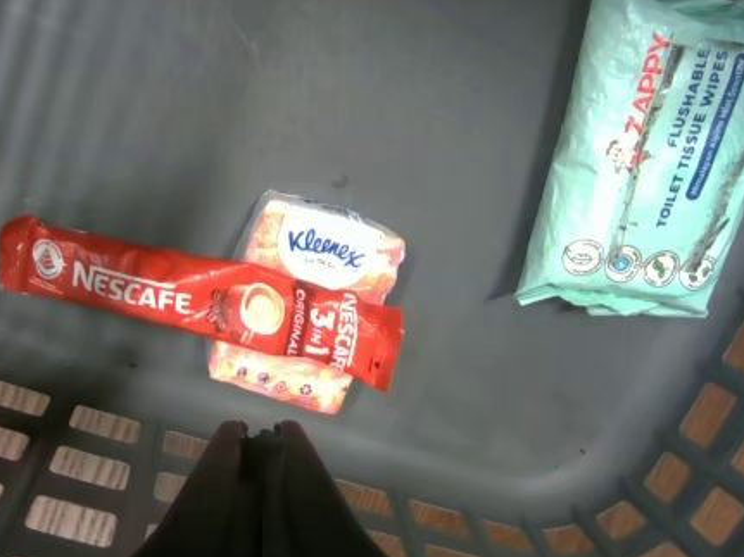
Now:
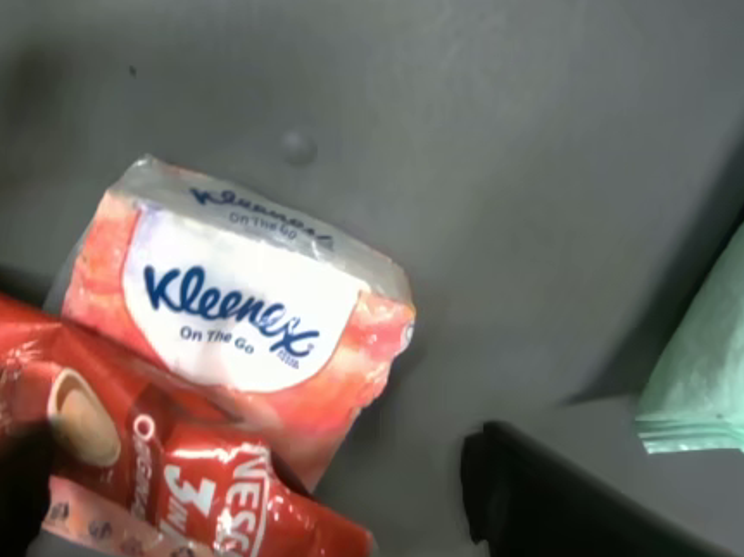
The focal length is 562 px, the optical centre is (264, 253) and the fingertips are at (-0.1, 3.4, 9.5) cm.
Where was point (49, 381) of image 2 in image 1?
[242, 294]
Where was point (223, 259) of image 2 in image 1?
[321, 225]
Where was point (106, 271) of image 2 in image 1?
[269, 237]
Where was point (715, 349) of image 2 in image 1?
[540, 250]
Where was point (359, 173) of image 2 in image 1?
[368, 188]
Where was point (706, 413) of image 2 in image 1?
[542, 279]
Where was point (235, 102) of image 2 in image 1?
[309, 160]
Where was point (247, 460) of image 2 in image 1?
[347, 300]
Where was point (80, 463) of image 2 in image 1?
[260, 334]
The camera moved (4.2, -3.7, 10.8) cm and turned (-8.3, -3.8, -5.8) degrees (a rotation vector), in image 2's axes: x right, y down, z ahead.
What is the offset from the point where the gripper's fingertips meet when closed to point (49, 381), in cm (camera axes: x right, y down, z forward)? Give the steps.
In image 1: (242, 294)
Lens distortion: small
With the camera's turn undone = (242, 294) rotated by (8.3, 3.8, 5.8) degrees = (279, 212)
Parallax in x = 279 − 49 = 230 px
Pixels from centre = 279 − 264 = 15 px
Depth = (focal length × move right − pixels from centre × move ahead) / parallax = (562 × 4.2 − 15 × 10.8) / 230 = (2360.4 − 162) / 230 = 2198.4 / 230 = 9.6 cm
Right of the camera = (x − centre x) × depth / focal length = (49 − 264) × 9.6 / 562 = -3.7 cm
Down from the camera = (y − centre y) × depth / focal length = (381 − 253) × 9.6 / 562 = 2.2 cm
Offset = (right, down, depth) − fingertips = (-3.7, 2.2, 9.6) − (-0.1, 3.4, 9.5) = (-3.6, -1.2, 0.1) cm
Between the fingers? maybe
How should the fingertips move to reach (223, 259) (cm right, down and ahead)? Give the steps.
In image 1: (321, 225)
Lens distortion: small
With the camera's turn undone = (321, 225) rotated by (8.3, 3.8, 5.8) degrees = (367, 150)
Parallax in x = 367 − 223 = 144 px
Pixels from centre = 367 − 264 = 103 px
Depth = (focal length × move right − pixels from centre × move ahead) / parallax = (562 × 4.2 − 103 × 10.8) / 144 = (2360.4 − 1112.4) / 144 = 1248 / 144 = 8.7 cm
Right of the camera = (x − centre x) × depth / focal length = (223 − 264) × 8.7 / 562 = -0.6 cm
Down from the camera = (y − centre y) × depth / focal length = (259 − 253) × 8.7 / 562 = 0.1 cm
Offset = (right, down, depth) − fingertips = (-0.6, 0.1, 8.7) − (-0.1, 3.4, 9.5) = (-0.5, -3.3, -0.8) cm
Between the fingers? no
